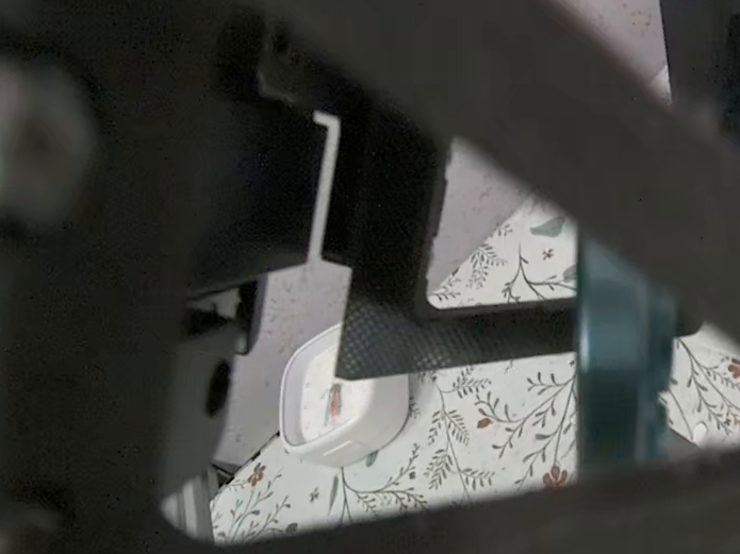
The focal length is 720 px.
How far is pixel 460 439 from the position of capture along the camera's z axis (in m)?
0.487

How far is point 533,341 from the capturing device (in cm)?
14.4

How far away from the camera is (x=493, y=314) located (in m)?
0.144

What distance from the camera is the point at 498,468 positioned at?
44.6 cm
